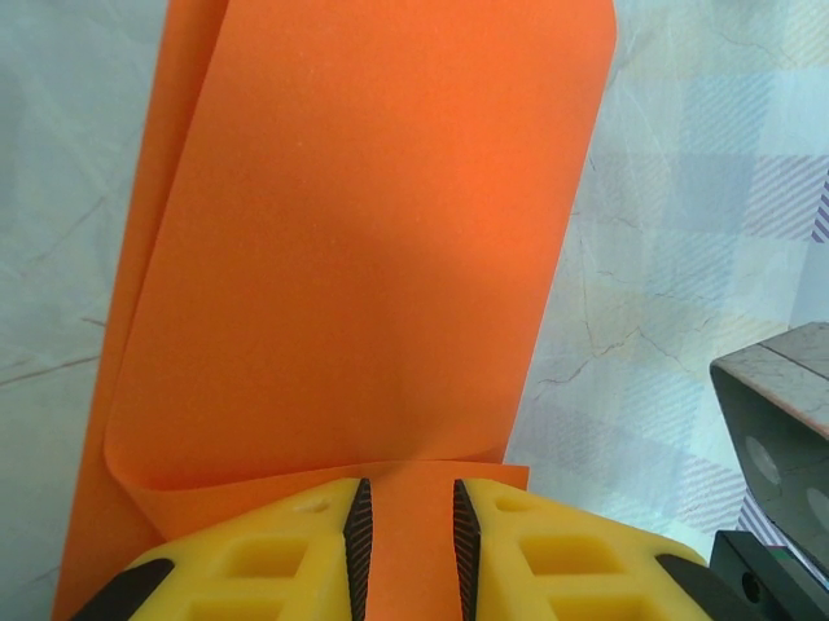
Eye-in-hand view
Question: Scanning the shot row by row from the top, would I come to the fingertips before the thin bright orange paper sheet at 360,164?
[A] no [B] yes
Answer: [A] no

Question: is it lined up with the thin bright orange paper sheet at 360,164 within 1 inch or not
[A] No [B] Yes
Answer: [A] No

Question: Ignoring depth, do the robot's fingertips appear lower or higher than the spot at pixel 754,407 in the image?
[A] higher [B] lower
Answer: [B] lower

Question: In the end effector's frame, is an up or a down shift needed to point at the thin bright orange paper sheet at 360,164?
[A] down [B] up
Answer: [B] up

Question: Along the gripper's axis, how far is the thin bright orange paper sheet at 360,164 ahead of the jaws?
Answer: 14 millimetres.

